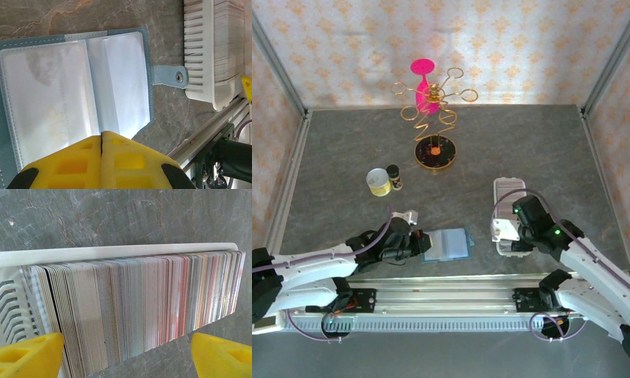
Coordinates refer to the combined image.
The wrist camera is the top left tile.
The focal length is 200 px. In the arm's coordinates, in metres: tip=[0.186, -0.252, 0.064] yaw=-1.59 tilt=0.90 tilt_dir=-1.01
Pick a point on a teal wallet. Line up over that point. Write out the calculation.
Teal wallet: at (60, 94)
Where the gripper would land: (54, 124)
Gap right in the image ≈ 0.004 m
Gap up in the image ≈ 0.019 m
Image right, in the arm's axes = (cos(yaw), sin(yaw)) = (cos(-1.59), sin(-1.59)) = (-0.019, -1.000)
Image up, in the arm's axes = (-sin(yaw), cos(yaw)) = (1.000, -0.019)
Move = gap right × image right + gap up × image up = 0.004 × (-0.019, -1.000) + 0.019 × (1.000, -0.019) = (0.019, -0.004) m
New position = tip + move = (0.186, -0.252) + (0.019, -0.004) = (0.205, -0.256) m
Distance to move = √(0.019² + (-0.004)²) = 0.019 m
Lined up already (within 0.02 m)? 0.019 < 0.02, so yes
